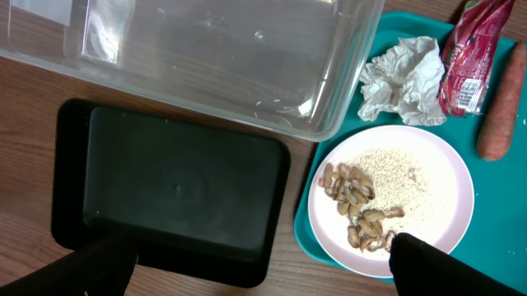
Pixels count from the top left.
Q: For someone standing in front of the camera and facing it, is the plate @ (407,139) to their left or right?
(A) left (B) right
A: A
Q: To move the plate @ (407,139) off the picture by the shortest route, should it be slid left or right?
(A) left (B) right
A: B
